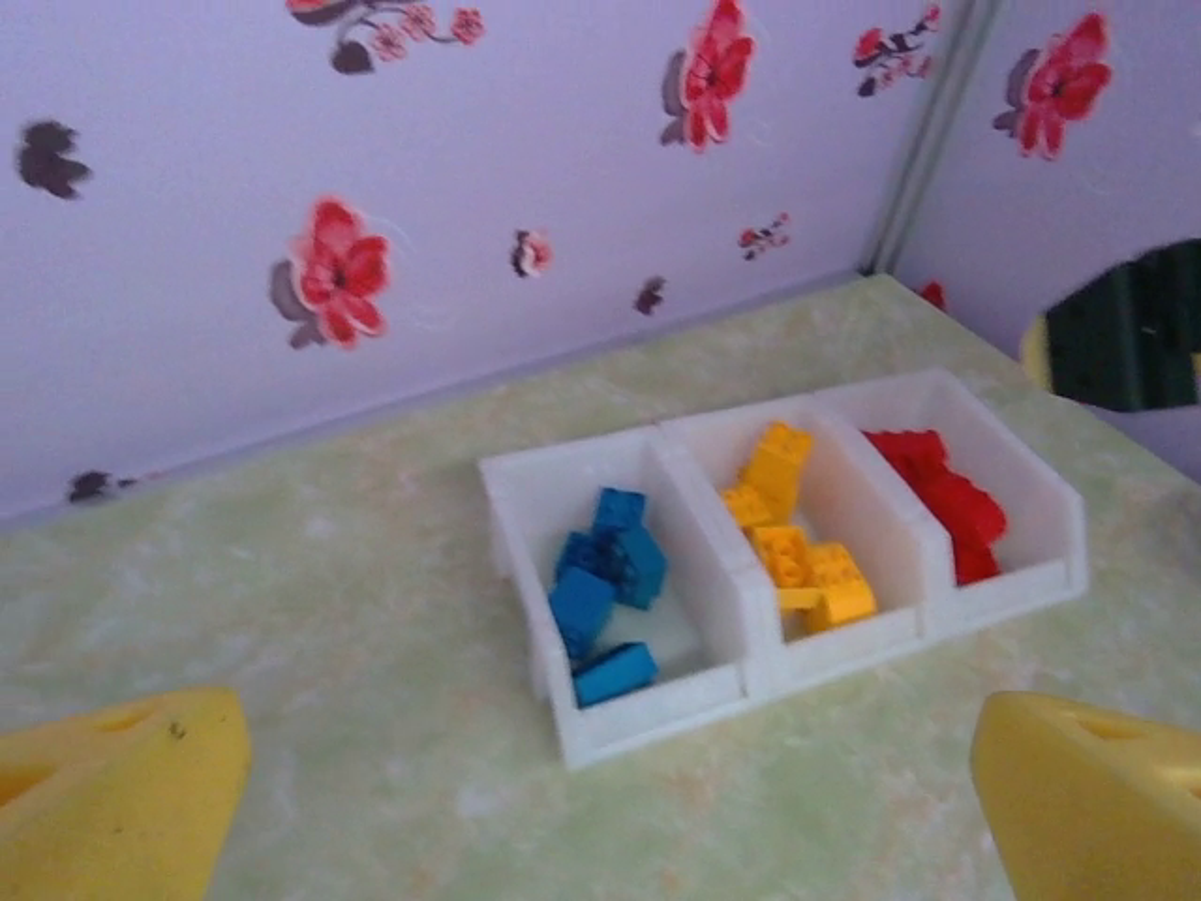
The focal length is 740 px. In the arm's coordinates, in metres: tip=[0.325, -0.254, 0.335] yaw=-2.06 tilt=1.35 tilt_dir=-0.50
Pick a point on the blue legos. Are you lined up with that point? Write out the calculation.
Blue legos: pixel (605, 586)
Spot straight below the gripper: below the picture
Gap right in the picture ≈ 0.017 m
Gap up in the picture ≈ 0.228 m
Picture right, in the arm's axes = (cos(yaw), sin(yaw)) = (cos(-2.06), sin(-2.06)) = (-0.470, -0.883)
Picture up, in the arm's axes = (-sin(yaw), cos(yaw)) = (0.883, -0.470)
Move = gap right × picture right + gap up × picture up = 0.017 × (-0.470, -0.883) + 0.228 × (0.883, -0.470) = (0.193, -0.122) m
Target = tip + move = (0.325, -0.254) + (0.193, -0.122) = (0.518, -0.376) m
Length of the move = √(0.193² + (-0.122)²) = 0.228 m
Lined up (within 0.02 m)? 0.228 ≥ 0.02, so no
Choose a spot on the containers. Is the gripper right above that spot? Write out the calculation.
Containers: pixel (659, 723)
Spot straight below the gripper: below the picture
Gap right in the picture ≈ 0.048 m
Gap up in the picture ≈ 0.142 m
Picture right, in the arm's axes = (cos(yaw), sin(yaw)) = (cos(-2.06), sin(-2.06)) = (-0.470, -0.883)
Picture up, in the arm's axes = (-sin(yaw), cos(yaw)) = (0.883, -0.470)
Move = gap right × picture right + gap up × picture up = 0.048 × (-0.470, -0.883) + 0.142 × (0.883, -0.470) = (0.103, -0.109) m
Target = tip + move = (0.325, -0.254) + (0.103, -0.109) = (0.428, -0.363) m
Length of the move = √(0.103² + (-0.109)²) = 0.150 m
Lined up (within 0.02 m)? 0.150 ≥ 0.02, so no
